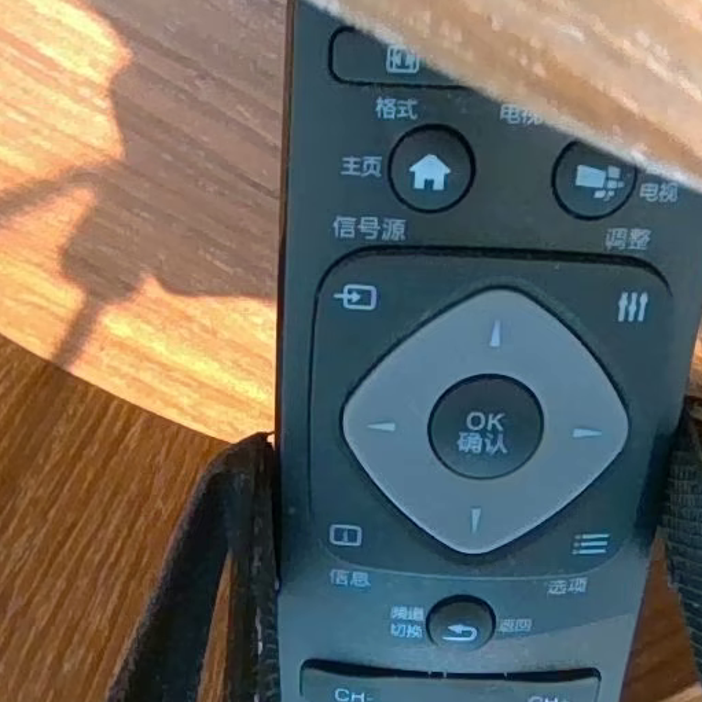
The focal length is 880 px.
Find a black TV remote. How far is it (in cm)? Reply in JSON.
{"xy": [496, 264], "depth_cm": 9.3}
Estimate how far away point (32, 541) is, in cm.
20.2
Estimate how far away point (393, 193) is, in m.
0.093
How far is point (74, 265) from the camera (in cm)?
20.7
